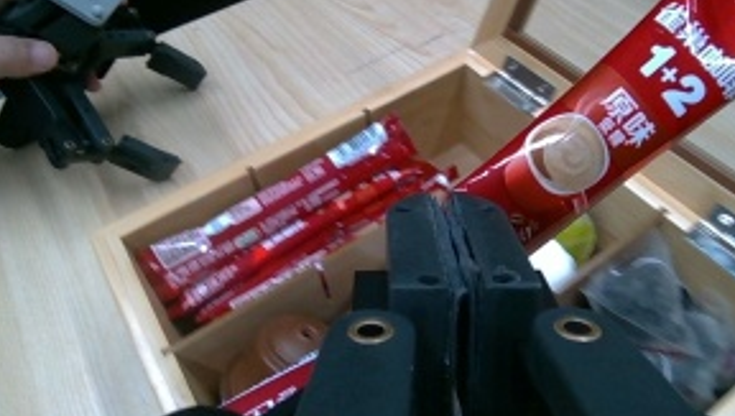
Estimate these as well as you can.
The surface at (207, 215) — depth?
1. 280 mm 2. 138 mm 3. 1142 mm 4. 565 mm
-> 1
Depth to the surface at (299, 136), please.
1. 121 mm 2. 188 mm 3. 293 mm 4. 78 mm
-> 3
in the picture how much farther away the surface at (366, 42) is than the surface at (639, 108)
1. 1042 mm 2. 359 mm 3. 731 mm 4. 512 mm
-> 2
